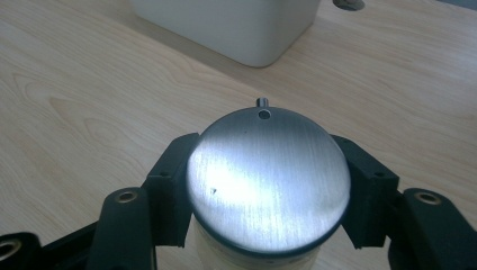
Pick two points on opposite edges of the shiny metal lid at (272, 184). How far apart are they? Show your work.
Real span: about 4.2 cm
Endpoints: (195, 149), (341, 215)
Apparent span = sqrt((341 - 195)^2 + (215 - 149)^2) = 160 px
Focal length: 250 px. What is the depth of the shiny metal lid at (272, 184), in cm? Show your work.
Depth = focal length * real span / apparent span = 250 * 4.2 / 160 = 6.6 cm
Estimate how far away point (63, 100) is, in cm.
26.3
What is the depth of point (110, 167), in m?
0.217
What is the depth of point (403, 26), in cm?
34.7
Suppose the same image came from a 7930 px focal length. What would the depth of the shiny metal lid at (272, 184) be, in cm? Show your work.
Depth = focal length * real span / apparent span = 7930 * 4.2 / 160 = 208.2 cm
